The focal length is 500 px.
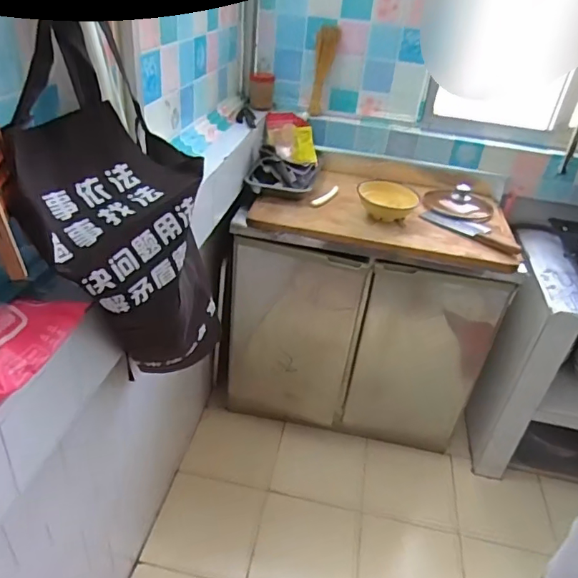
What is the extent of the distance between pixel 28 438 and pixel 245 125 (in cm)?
111.3

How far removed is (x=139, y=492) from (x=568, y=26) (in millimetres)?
1829

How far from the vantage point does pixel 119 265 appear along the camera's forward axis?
0.612 metres

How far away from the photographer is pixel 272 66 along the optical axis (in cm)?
164.5

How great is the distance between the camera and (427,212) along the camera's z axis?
1467mm

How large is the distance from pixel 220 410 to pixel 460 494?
0.889 metres

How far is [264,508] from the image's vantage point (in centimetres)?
153.4

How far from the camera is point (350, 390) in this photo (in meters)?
1.646

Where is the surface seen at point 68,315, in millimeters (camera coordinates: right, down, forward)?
(-279, 34, 626)

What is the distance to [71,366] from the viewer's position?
646mm

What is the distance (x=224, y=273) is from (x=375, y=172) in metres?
0.602

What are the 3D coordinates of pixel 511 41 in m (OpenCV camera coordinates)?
(0.758, -0.843, 1.687)

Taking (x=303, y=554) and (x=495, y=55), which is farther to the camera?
(x=495, y=55)

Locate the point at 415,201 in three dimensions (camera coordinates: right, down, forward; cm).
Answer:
(35.5, -24.6, 139.4)

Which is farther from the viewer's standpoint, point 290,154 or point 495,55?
point 495,55

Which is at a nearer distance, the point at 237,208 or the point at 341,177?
the point at 237,208

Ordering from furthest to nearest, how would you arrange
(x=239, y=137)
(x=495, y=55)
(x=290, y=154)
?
(x=495, y=55), (x=290, y=154), (x=239, y=137)

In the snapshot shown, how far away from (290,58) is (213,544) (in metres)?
1.526

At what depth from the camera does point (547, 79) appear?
1599 millimetres

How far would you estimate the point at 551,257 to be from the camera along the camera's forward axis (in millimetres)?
1597

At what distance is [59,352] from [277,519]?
1.123 m

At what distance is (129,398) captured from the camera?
1.120 metres

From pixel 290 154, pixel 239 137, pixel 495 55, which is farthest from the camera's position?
pixel 495 55
